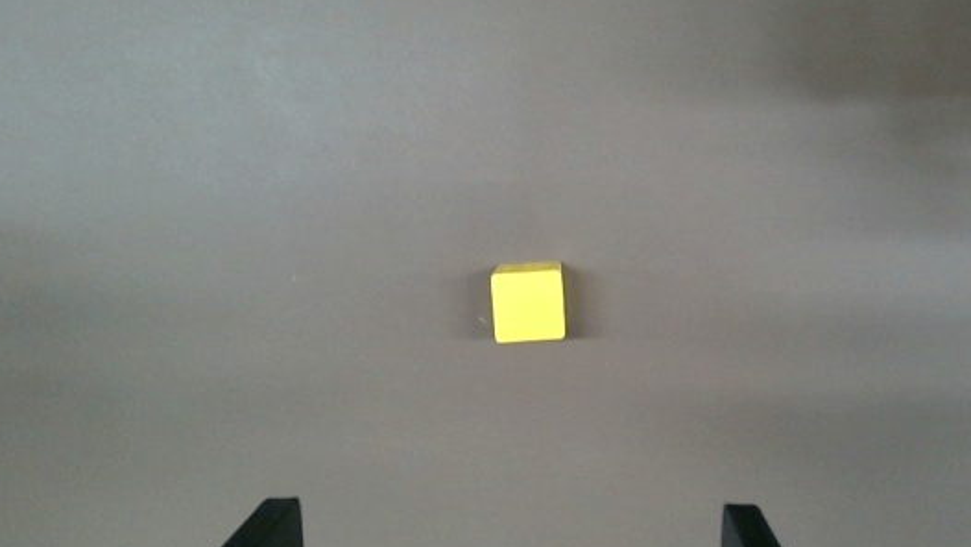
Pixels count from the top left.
Do you know how far the fingertips are from the block at [527, 302]? Use cm. Answer: 33.8 cm.
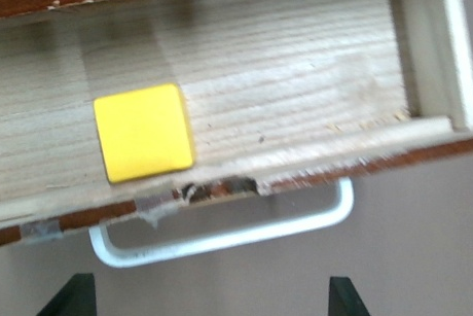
Do you know how far the fingertips are from the handle at [219, 239]? Use cm. Answer: 8.6 cm.
